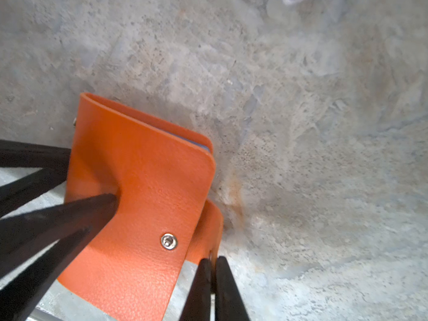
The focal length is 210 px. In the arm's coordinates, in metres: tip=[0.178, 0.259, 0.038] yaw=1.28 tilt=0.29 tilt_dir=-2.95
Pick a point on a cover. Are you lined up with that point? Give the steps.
Cover: at (142, 177)
Where the gripper would land: (214, 232)
Gap right in the image ≈ -0.031 m
Gap up in the image ≈ 0.038 m
Image right, in the arm's axes = (cos(yaw), sin(yaw)) = (cos(1.28), sin(1.28)) = (0.287, 0.958)
Image up, in the arm's axes = (-sin(yaw), cos(yaw)) = (-0.958, 0.287)
Move = gap right × image right + gap up × image up = -0.031 × (0.287, 0.958) + 0.038 × (-0.958, 0.287) = (-0.045, -0.019) m
New position = tip + move = (0.178, 0.259) + (-0.045, -0.019) = (0.133, 0.240) m
Length of the move = √((-0.045)² + (-0.019)²) = 0.049 m
Lined up (within 0.02 m)? 0.049 ≥ 0.02, so no
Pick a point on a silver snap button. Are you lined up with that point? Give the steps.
Silver snap button: at (168, 241)
Where the gripper would land: (214, 232)
Gap right in the image ≈ -0.020 m
Gap up in the image ≈ 0.008 m, after correcting for the viewing angle (in raw pixels, the point is below the landing spot)
Image right, in the arm's axes = (cos(yaw), sin(yaw)) = (cos(1.28), sin(1.28)) = (0.287, 0.958)
Image up, in the arm's axes = (-sin(yaw), cos(yaw)) = (-0.958, 0.287)
Move = gap right × image right + gap up × image up = -0.020 × (0.287, 0.958) + 0.008 × (-0.958, 0.287) = (-0.013, -0.017) m
New position = tip + move = (0.178, 0.259) + (-0.013, -0.017) = (0.165, 0.242) m
Length of the move = √((-0.013)² + (-0.017)²) = 0.021 m
Lined up (within 0.02 m)? 0.021 ≥ 0.02, so no
